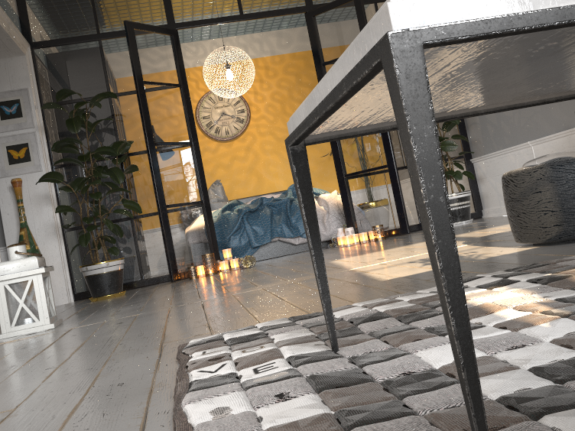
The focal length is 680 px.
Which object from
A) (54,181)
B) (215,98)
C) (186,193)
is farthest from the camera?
(215,98)

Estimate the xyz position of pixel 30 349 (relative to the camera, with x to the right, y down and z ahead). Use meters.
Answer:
(-1.04, 0.54, 2.78)

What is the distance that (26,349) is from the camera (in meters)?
2.81

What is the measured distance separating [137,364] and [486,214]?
5355mm

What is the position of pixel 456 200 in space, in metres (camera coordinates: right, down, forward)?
(1.53, -0.14, 6.13)

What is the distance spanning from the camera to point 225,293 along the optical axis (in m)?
3.63

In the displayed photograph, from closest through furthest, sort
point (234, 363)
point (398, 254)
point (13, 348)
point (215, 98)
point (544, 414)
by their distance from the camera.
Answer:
point (544, 414), point (234, 363), point (13, 348), point (398, 254), point (215, 98)

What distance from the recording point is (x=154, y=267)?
20.5ft

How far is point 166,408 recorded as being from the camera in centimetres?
128

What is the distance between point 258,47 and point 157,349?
25.0ft

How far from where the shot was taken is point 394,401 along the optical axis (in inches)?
38.0

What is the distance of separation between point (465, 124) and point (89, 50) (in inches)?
146

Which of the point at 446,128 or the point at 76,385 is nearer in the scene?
the point at 76,385

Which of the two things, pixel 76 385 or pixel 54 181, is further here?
pixel 54 181

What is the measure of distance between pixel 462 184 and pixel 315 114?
5891mm

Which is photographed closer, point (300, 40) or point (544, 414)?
point (544, 414)

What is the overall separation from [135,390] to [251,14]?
5477 millimetres

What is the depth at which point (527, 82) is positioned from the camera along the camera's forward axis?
1.19 metres

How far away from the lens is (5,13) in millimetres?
5289

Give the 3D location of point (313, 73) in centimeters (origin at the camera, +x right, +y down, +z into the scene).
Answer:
(37, -197, 928)

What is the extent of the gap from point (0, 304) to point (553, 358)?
318 cm

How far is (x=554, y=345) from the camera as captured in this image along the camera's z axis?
1104 mm

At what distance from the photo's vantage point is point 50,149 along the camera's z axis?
20.1 ft
